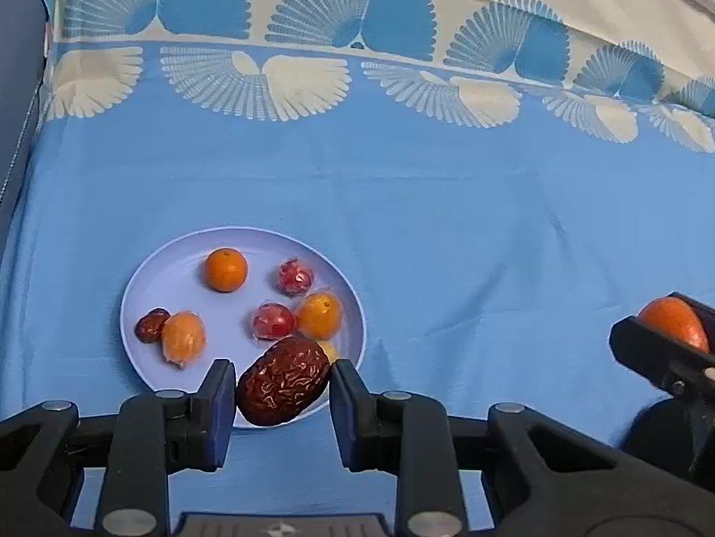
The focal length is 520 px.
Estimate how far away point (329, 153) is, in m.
0.618
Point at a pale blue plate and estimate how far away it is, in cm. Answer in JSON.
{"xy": [167, 281], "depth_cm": 44.5}
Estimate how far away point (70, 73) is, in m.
0.641
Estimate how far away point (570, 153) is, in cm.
70.4
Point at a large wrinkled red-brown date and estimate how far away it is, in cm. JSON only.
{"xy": [283, 383], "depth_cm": 14.2}
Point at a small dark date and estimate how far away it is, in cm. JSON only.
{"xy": [147, 329], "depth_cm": 39.4}
